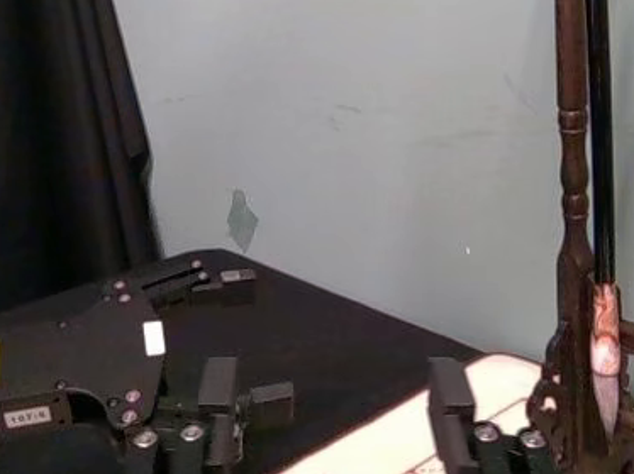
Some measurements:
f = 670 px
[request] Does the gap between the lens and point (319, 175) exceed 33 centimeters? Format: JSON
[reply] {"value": true}
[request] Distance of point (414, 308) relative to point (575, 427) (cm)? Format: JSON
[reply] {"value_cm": 25.1}
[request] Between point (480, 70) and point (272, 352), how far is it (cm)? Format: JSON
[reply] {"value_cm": 28.1}
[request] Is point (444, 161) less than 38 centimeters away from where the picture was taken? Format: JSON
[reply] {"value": false}
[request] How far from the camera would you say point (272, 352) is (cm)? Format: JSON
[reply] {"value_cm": 56.4}
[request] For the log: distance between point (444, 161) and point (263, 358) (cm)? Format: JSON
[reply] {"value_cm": 21.6}
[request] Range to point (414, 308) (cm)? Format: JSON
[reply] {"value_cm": 58.8}
